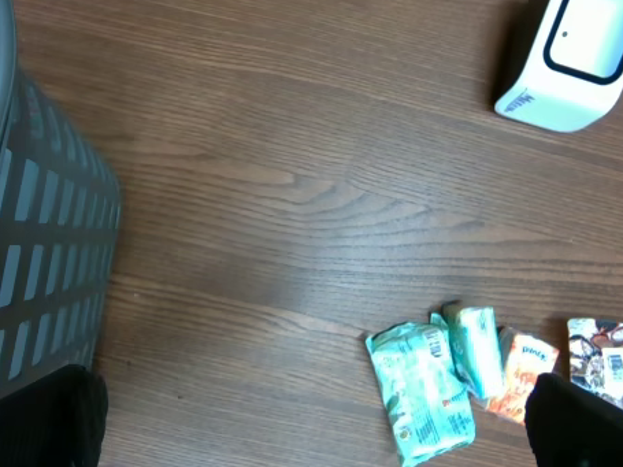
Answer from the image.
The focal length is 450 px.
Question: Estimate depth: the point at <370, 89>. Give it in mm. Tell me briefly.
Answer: 419 millimeters from the camera.

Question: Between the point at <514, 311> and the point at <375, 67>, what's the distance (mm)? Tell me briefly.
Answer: roughly 268 millimeters

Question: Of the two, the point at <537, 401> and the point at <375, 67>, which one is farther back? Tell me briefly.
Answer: The point at <375, 67>, by depth.

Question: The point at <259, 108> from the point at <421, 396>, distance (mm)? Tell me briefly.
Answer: Around 294 millimeters, point to point.

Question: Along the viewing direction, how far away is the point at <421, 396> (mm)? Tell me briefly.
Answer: 386 millimeters, roughly.

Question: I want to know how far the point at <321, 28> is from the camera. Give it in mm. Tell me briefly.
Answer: The depth is 417 millimeters.

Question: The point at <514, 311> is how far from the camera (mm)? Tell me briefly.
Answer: Roughly 425 millimeters from the viewpoint.

